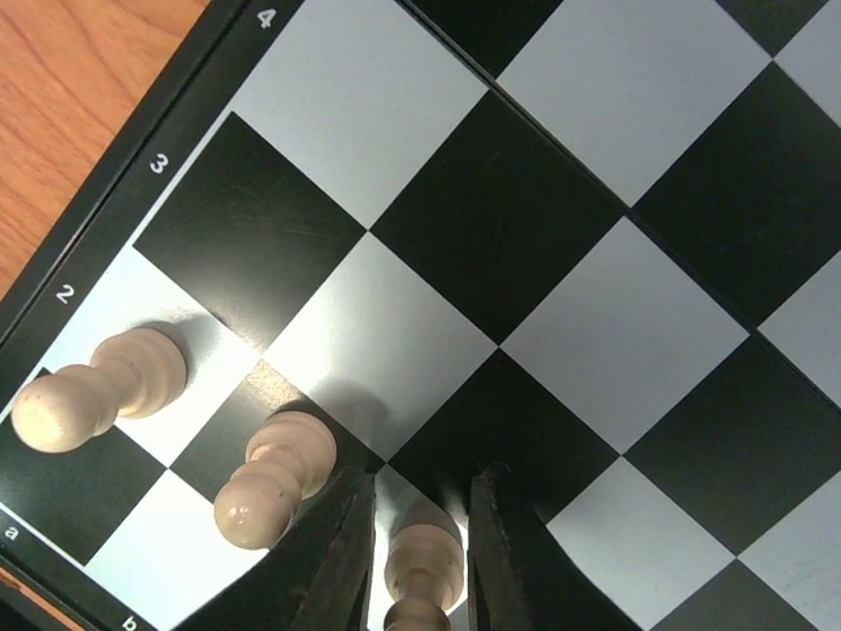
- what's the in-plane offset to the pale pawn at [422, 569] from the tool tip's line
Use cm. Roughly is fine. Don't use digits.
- zero centimetres to the left / one centimetre down
